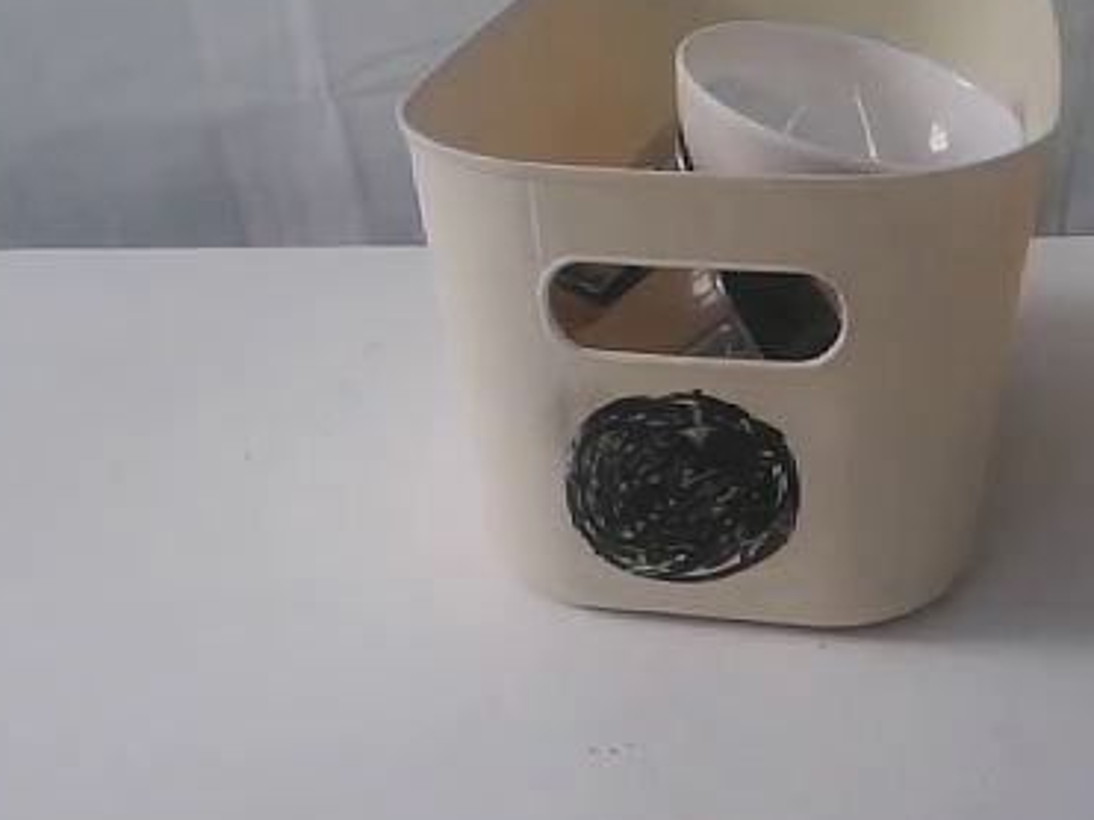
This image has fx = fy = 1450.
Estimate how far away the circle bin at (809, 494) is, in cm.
38.8
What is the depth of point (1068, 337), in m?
0.61
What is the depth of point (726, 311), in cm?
40.0
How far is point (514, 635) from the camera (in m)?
0.44
